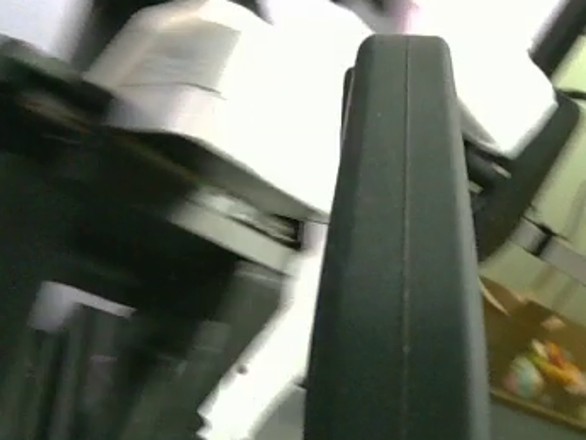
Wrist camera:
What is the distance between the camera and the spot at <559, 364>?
~330.0 cm.
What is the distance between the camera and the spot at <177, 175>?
~18.4 cm.
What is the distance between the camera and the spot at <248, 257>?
~19.4 cm.
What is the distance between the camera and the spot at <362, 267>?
~5.2 cm.
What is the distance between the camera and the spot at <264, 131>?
~13.3 cm.
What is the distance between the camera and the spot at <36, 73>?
~17.1 cm.
